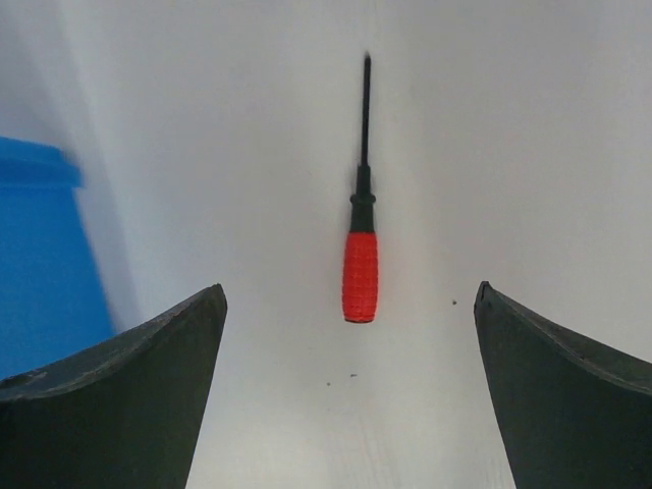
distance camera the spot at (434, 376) 29.3 centimetres
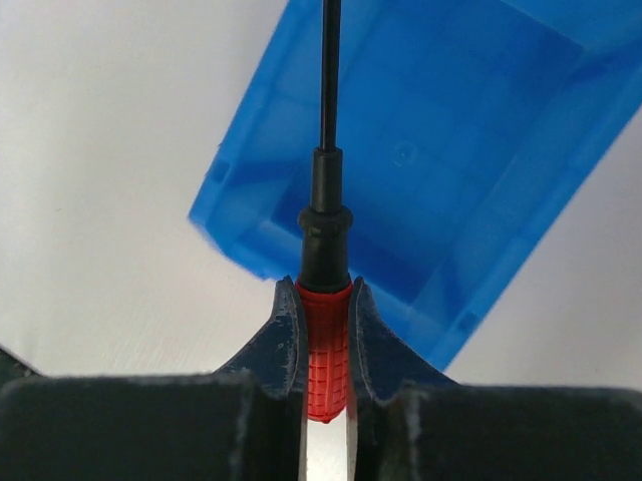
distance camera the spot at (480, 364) 31.6 centimetres
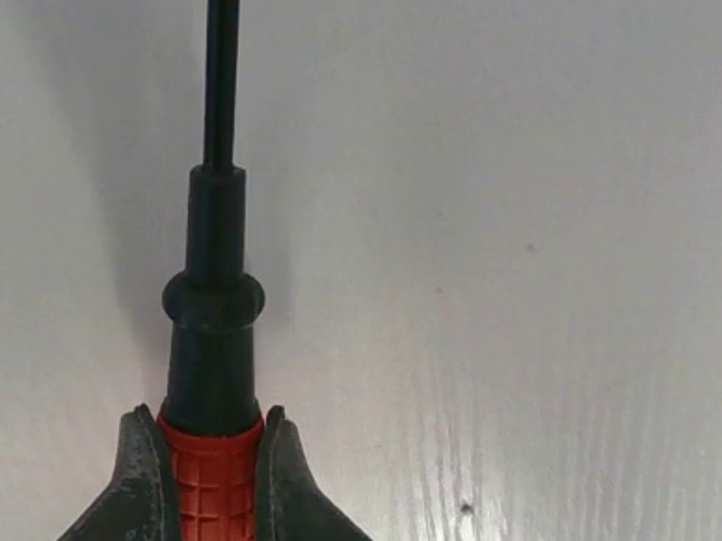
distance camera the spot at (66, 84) 13.0 centimetres
